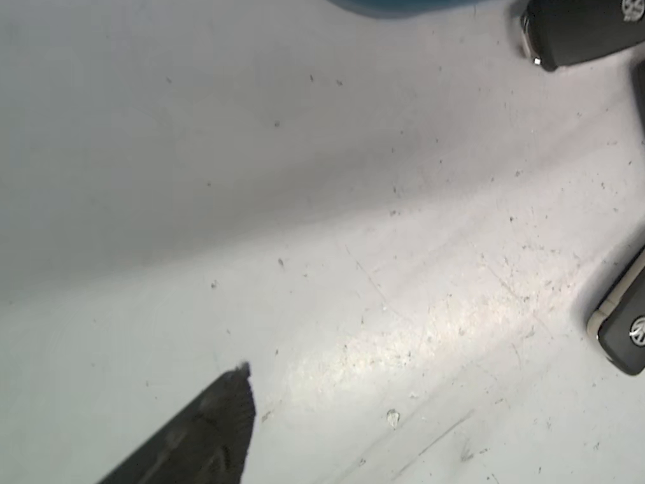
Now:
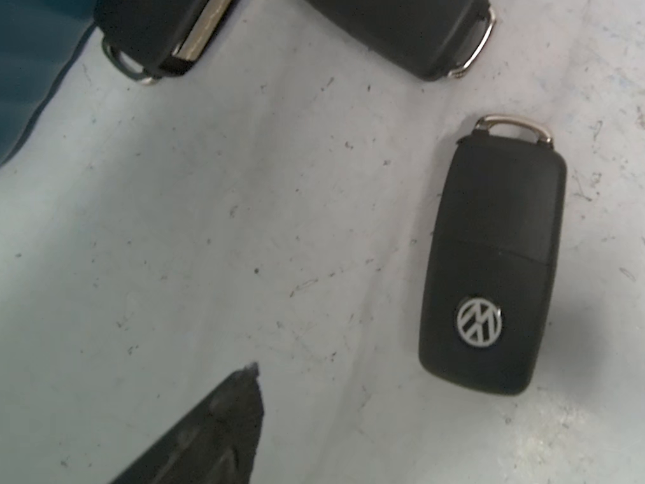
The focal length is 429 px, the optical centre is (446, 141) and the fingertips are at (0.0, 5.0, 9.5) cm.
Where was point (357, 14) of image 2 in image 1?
out of view
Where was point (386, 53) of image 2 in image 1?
out of view
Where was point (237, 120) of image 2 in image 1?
[554, 121]
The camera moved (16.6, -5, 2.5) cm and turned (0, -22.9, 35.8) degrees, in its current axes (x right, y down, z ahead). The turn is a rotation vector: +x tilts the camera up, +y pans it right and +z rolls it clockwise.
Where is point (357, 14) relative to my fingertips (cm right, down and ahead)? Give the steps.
Match in image 1: out of view, so can't triangulate
Estimated depth ~ 11.5 cm
Right of the camera ~ -2.4 cm
Down from the camera ~ -3.2 cm
From the fingertips = (right, down, depth) - fingertips = (-2.4, -3.2, 11.5) - (0.0, 5.0, 9.5) = (-2.4, -8.2, 2.0) cm
If I closed now, would that point be between the fingertips? no
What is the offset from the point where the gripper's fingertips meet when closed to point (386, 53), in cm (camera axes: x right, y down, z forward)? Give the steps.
Match in image 1: out of view, so can't triangulate
Estimated depth ~ 11.8 cm
Right of the camera = (x - centre x) * depth / focal length = (386 - 446) * 11.8 / 429 = -1.7 cm
Down from the camera = (y - centre y) * depth / focal length = (53 - 141) * 11.8 / 429 = -2.4 cm
From the fingertips = (right, down, depth) - fingertips = (-1.7, -2.4, 11.8) - (0.0, 5.0, 9.5) = (-1.7, -7.4, 2.3) cm
If I closed now, would that point be between the fingertips? no
